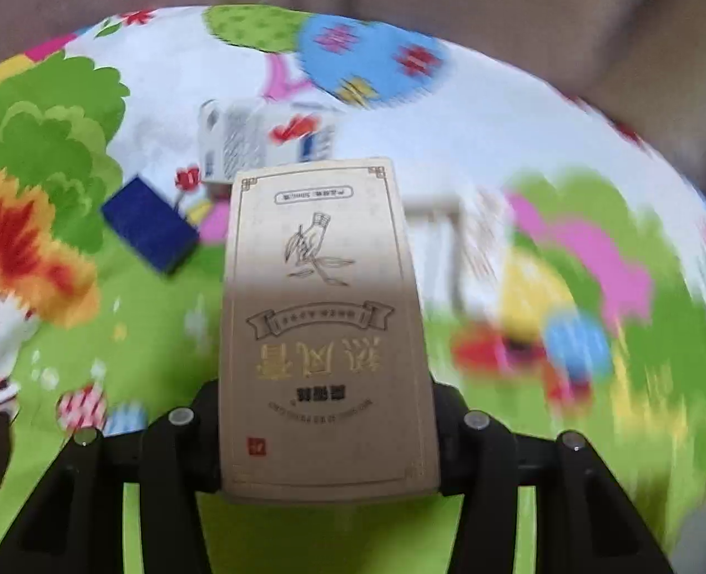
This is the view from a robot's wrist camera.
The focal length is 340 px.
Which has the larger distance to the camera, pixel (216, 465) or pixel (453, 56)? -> Pixel (453, 56)
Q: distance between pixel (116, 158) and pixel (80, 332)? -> 0.096 m
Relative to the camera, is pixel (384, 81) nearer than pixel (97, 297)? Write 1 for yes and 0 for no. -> 0
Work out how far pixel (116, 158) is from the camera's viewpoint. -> 0.143 m
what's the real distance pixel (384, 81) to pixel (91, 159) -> 0.179 m
